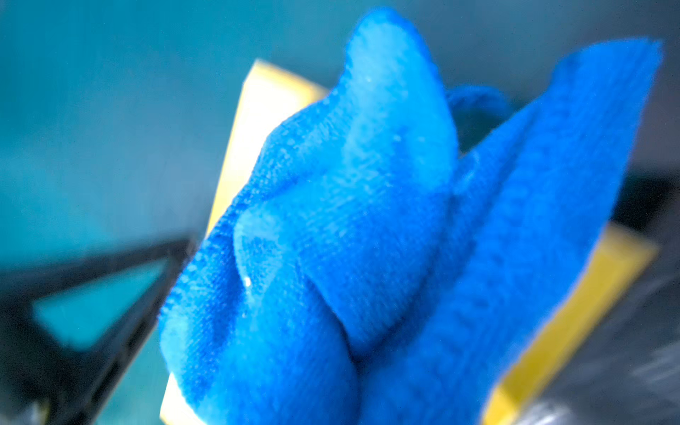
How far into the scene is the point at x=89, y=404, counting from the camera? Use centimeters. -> Estimated at 7.7 centimetres.
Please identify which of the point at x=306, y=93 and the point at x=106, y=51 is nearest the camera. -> The point at x=306, y=93, I think.
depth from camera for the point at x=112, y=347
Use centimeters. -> 8.4 centimetres or so.
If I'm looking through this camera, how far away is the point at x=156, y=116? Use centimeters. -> That's 13.4 centimetres.
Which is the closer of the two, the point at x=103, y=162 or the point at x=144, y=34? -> I'd say the point at x=144, y=34.
